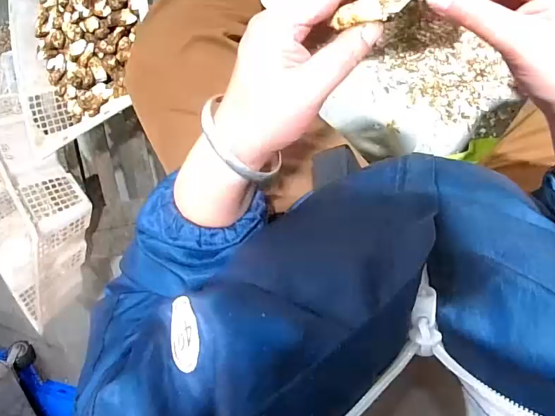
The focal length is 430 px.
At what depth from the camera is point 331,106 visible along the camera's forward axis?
86.4 centimetres

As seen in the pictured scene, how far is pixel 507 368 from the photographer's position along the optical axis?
0.120m

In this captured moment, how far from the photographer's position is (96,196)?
89.6 cm

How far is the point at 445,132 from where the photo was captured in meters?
0.788

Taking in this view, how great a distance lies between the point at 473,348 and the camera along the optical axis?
0.132m

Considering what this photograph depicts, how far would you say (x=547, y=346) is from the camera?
5.07 inches
